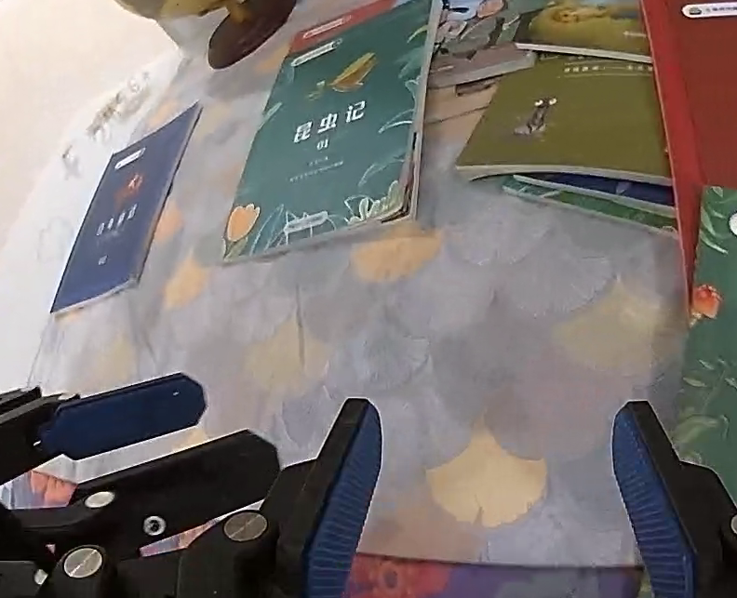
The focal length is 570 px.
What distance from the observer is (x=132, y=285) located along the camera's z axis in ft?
1.586

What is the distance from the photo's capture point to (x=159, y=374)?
1.314ft

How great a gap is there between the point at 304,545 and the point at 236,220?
0.372 m

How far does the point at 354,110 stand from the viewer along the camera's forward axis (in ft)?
1.316

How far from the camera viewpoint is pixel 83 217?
25.71 inches

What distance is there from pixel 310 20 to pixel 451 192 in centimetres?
36.5

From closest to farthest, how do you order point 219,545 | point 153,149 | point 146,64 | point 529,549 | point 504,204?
point 219,545
point 529,549
point 504,204
point 153,149
point 146,64

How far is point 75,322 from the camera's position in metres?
0.522

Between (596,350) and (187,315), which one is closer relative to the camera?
(596,350)

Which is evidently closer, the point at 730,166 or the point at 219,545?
the point at 219,545

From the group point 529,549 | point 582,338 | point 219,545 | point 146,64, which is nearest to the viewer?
point 219,545

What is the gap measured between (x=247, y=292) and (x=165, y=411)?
206 mm

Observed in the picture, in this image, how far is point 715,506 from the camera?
0.073 meters

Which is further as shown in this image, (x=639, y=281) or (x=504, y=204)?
(x=504, y=204)

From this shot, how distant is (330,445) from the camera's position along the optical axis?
106 mm

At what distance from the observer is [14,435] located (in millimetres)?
158

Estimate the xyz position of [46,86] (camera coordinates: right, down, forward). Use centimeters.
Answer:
(-113.9, -68.1, 165.5)

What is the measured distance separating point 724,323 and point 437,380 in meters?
0.137

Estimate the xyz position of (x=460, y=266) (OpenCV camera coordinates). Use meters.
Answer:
(0.048, -0.017, 0.302)

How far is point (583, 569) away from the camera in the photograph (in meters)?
0.200

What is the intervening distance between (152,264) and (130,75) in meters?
0.582

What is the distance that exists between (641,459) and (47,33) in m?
2.161

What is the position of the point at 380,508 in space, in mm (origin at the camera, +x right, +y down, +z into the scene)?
(3, 99, 261)
